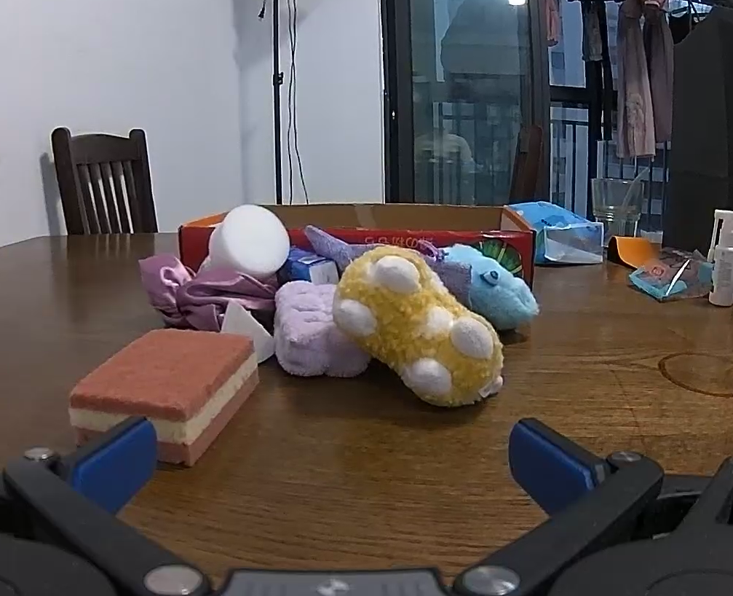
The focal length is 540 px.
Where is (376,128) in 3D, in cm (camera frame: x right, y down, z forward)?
(4.5, -67.2, 208.5)

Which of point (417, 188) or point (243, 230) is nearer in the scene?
point (243, 230)

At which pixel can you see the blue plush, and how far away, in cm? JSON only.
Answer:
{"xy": [501, 290], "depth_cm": 37.2}

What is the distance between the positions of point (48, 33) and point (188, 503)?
3.926ft

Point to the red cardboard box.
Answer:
[480, 235]

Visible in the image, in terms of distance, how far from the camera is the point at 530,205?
707 millimetres

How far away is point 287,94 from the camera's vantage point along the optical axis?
2021mm

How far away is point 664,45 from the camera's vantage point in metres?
2.69

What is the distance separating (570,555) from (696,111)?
28.27 inches

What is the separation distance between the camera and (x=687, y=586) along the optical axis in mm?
49

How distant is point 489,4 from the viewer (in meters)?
2.02

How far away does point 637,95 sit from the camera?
2.81 metres

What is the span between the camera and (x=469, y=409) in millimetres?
289

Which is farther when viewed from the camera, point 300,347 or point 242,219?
point 242,219

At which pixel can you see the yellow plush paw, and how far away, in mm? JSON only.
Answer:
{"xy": [418, 326], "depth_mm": 279}

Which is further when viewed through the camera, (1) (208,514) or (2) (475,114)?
(2) (475,114)

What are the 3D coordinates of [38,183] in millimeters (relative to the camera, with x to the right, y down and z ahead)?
(-715, -251, 1012)

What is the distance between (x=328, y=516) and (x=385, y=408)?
0.322 feet

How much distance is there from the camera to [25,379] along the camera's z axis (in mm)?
316

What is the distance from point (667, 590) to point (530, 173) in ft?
6.32

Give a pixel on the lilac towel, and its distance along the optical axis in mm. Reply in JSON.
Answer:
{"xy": [312, 330], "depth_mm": 320}
